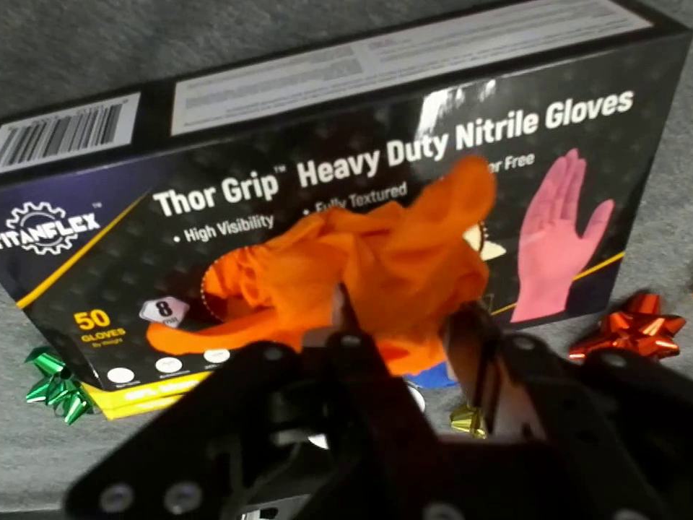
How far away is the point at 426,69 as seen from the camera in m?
0.17

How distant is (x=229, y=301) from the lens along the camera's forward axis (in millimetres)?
203

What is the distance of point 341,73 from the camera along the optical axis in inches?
7.04

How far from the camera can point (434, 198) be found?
0.525ft

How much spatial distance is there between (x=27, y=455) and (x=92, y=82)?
0.28 meters

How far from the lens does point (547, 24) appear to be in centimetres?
18.0

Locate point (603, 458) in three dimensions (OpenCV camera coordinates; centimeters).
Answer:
(3.9, 3.1, 8.4)

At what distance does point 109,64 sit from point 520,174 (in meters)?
0.15

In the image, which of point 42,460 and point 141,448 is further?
point 42,460

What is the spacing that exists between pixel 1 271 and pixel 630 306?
1.104ft

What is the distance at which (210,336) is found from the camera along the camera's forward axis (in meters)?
0.19

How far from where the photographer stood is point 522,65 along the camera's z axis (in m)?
0.16

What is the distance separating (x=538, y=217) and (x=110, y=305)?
16.4 centimetres

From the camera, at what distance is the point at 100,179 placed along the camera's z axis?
16.2cm

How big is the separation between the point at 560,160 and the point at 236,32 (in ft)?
0.41

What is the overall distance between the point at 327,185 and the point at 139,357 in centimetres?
11.1

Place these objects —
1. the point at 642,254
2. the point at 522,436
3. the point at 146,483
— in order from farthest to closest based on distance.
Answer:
1. the point at 642,254
2. the point at 522,436
3. the point at 146,483

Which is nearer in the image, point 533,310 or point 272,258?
point 272,258

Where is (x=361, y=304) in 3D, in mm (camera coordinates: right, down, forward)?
(4, 13, 155)

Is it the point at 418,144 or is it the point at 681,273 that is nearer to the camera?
the point at 418,144

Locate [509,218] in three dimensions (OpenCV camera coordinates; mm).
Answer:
(60, -15, 200)

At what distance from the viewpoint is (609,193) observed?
0.660 ft

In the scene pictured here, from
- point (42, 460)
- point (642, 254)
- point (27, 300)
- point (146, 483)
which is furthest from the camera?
point (42, 460)
